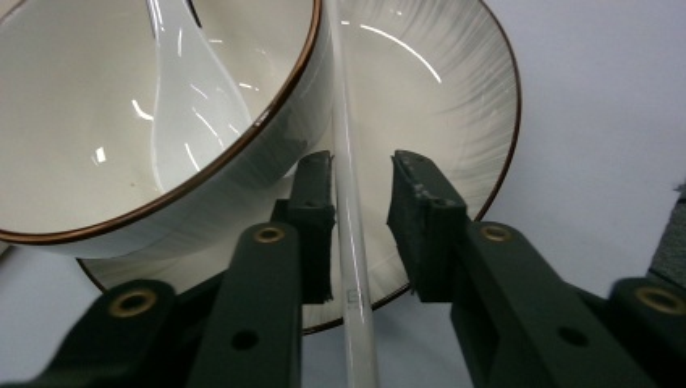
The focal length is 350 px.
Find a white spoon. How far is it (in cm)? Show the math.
Pixel: (186, 104)
Edges: (156, 97), (240, 95)
Size in the image = sqrt((240 - 156)^2 + (97 - 95)^2) = 84 px
True size ≈ 3.2 cm
Depth = focal length * true size / size in the image = 350 * 3.2 / 84 = 13.3 cm
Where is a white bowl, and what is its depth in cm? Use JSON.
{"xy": [96, 162], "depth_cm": 13.0}
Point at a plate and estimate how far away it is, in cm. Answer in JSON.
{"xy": [453, 104], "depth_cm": 13.9}
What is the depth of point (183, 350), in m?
0.061
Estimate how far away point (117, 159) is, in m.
0.135
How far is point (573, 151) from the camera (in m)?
0.135
